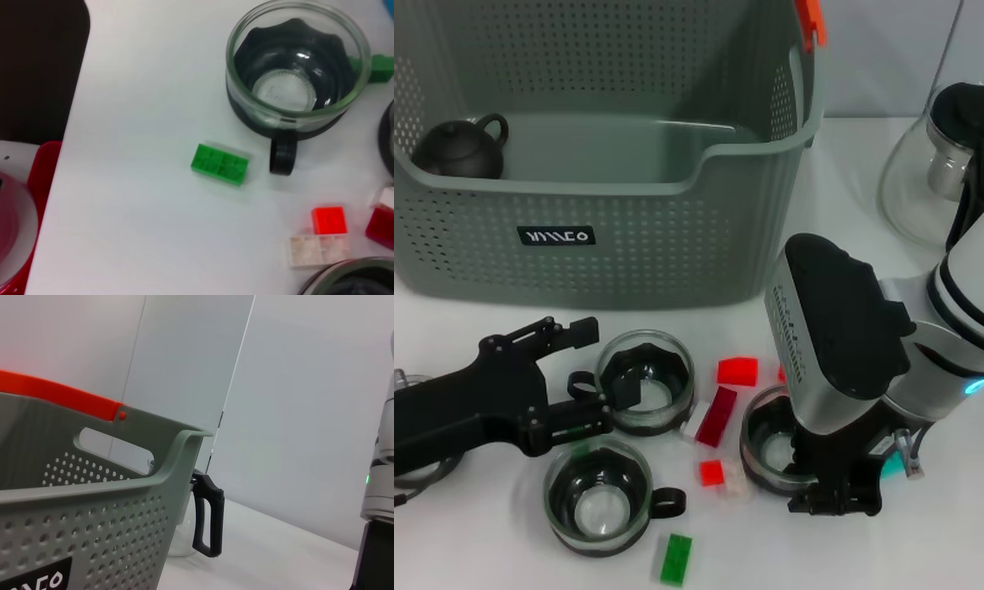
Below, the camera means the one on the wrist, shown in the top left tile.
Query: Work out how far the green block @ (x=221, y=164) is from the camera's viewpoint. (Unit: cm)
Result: 22.4 centimetres
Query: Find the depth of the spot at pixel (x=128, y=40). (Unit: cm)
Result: 26.7 centimetres
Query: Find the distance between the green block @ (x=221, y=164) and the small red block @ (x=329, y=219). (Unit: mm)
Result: 68 millimetres
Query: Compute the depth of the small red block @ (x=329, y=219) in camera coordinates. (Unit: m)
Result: 0.209 metres
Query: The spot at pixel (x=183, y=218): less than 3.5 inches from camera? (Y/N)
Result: N
